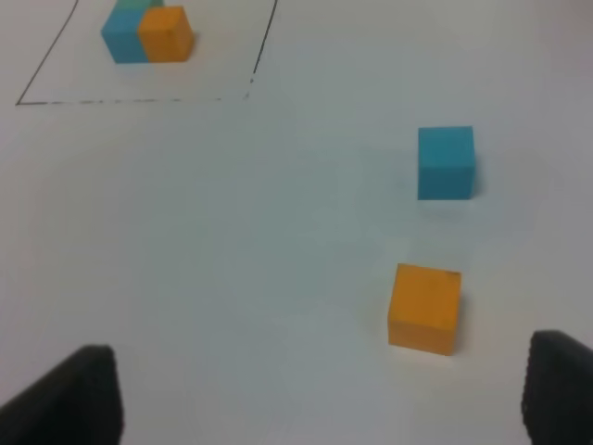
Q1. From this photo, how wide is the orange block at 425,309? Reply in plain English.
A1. Around 1.6 in across.

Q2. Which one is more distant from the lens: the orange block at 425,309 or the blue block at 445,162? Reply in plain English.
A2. The more distant is the blue block.

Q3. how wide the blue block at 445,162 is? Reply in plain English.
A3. roughly 1.6 in

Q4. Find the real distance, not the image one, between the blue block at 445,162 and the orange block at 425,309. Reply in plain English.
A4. They're about 4.7 in apart.

